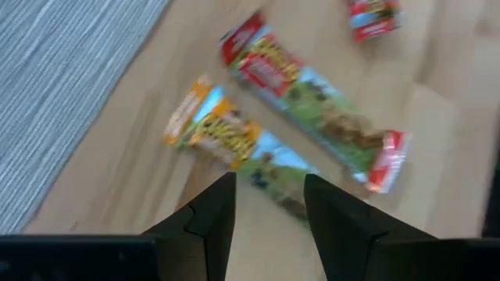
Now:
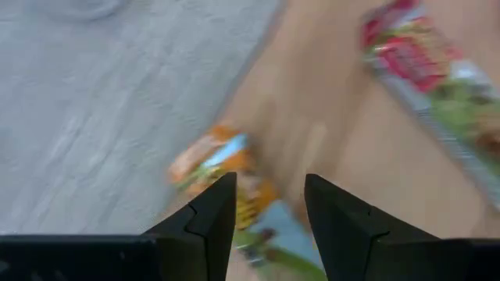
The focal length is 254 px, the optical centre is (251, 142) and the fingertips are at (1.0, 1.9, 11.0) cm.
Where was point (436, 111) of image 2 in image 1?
[294, 110]
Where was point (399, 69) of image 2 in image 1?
[258, 80]
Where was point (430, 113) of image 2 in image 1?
[290, 112]
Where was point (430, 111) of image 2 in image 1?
[290, 110]
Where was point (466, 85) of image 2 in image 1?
[308, 86]
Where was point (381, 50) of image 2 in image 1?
[241, 65]
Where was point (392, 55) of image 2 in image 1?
[251, 69]
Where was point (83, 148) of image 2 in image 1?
out of view
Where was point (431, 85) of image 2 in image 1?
[284, 90]
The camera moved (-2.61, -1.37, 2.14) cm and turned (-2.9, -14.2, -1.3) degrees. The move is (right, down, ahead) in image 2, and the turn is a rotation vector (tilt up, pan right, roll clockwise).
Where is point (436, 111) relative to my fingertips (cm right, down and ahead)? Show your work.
Match in image 1: (294, 110)
Lens distortion: small
Corrected for the turn = (294, 110) rotated by (2.9, 14.2, 1.3) degrees = (365, 96)
Parallax in x = 365 − 436 = -71 px
Pixels from centre = 365 − 251 = 114 px
Depth = (focal length × move right − pixels from centre × move ahead) / parallax = (254 × (-2.61) − 114 × 2.14) / (-71) = (-662.94 − 243.96) / (-71) = -906.9 / (-71) = 12.8 cm
Right of the camera = (x − centre x) × depth / focal length = (436 − 251) × 12.8 / 254 = 9.3 cm
Down from the camera = (y − centre y) × depth / focal length = (111 − 142) × 12.8 / 254 = -1.6 cm
Offset = (right, down, depth) − fingertips = (9.3, -1.6, 12.8) − (1.0, 1.9, 11.0) = (8.3, -3.5, 1.8) cm
Between the fingers? no
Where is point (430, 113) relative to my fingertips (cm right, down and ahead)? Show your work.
Match in image 1: (290, 112)
Lens distortion: small
Corrected for the turn = (290, 112) rotated by (2.9, 14.2, 1.3) degrees = (360, 98)
Parallax in x = 360 − 430 = -70 px
Pixels from centre = 360 − 251 = 109 px
Depth = (focal length × move right − pixels from centre × move ahead) / parallax = (254 × (-2.61) − 109 × 2.14) / (-70) = (-662.94 − 233.26) / (-70) = -896.2 / (-70) = 12.8 cm
Right of the camera = (x − centre x) × depth / focal length = (430 − 251) × 12.8 / 254 = 9.0 cm
Down from the camera = (y − centre y) × depth / focal length = (113 − 142) × 12.8 / 254 = -1.5 cm
Offset = (right, down, depth) − fingertips = (9.0, -1.5, 12.8) − (1.0, 1.9, 11.0) = (8.0, -3.4, 1.8) cm
Between the fingers? no
